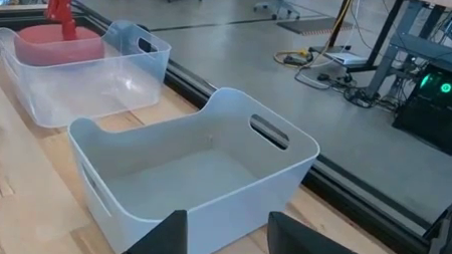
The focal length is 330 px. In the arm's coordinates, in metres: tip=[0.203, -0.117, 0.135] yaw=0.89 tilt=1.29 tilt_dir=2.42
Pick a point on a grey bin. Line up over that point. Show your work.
Grey bin: at (192, 177)
Spot straight below the gripper: below the image
Offset right in the image ≈ 0.006 m
Offset up in the image ≈ 0.208 m
Image right, in the arm's axes = (cos(yaw), sin(yaw)) = (cos(0.89), sin(0.89)) = (0.629, 0.777)
Image up, in the arm's axes = (-sin(yaw), cos(yaw)) = (-0.777, 0.629)
Move = offset right × image right + offset up × image up = 0.006 × (0.629, 0.777) + 0.208 × (-0.777, 0.629) = (-0.158, 0.135) m
Goal = tip + move = (0.203, -0.117) + (-0.158, 0.135) = (0.045, 0.018) m
Distance to move = √((-0.158)² + 0.135²) = 0.208 m
Lined up before moving (within 0.02 m)? 0.208 ≥ 0.02, so no
